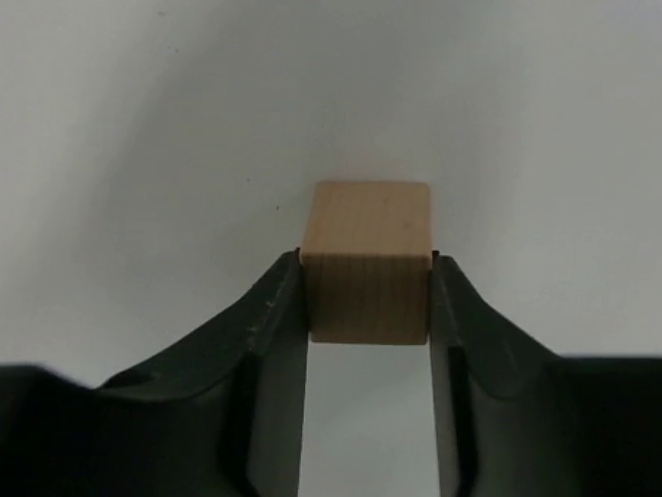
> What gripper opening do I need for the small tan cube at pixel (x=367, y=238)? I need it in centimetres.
2.9 centimetres
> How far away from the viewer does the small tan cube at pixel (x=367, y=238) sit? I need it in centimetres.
13.3 centimetres.
